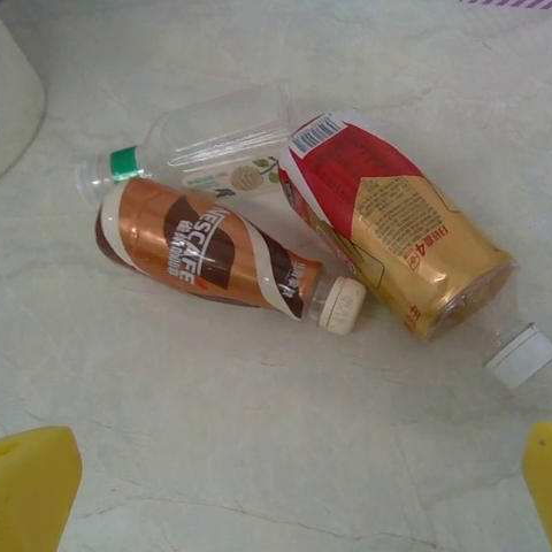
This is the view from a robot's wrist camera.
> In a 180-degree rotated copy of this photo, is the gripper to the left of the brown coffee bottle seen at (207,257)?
Yes.
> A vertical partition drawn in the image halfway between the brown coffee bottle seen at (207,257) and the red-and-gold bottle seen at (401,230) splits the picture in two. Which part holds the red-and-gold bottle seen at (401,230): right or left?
Right.
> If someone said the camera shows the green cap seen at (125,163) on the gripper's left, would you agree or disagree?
Agree.
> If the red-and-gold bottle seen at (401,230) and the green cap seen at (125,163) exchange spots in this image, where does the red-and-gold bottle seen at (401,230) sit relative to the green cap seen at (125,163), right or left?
Left.
